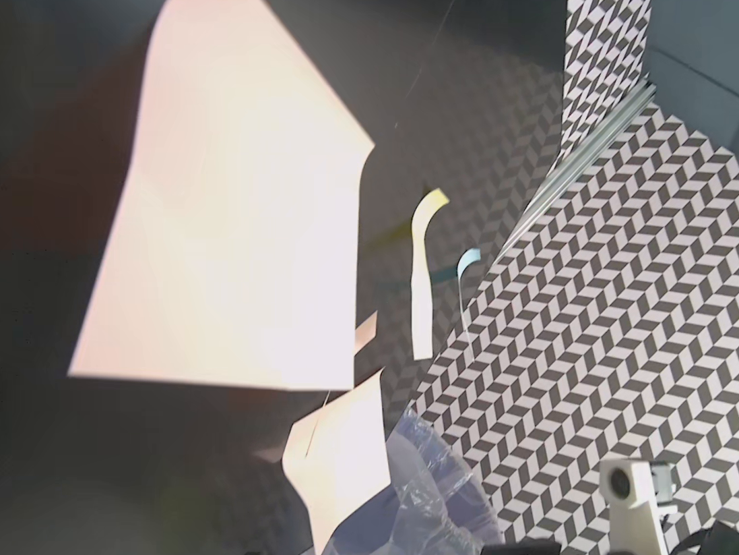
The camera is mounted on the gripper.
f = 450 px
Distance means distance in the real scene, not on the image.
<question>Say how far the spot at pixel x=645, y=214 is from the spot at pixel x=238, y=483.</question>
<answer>74.6 cm.</answer>
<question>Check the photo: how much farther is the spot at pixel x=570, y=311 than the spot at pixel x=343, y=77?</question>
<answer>59.7 cm.</answer>
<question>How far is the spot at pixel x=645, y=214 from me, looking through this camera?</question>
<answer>71.1 cm.</answer>
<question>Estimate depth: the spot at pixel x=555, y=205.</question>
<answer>77.1 cm.</answer>
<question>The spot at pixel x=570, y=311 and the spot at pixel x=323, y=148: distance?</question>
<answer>69.1 cm.</answer>
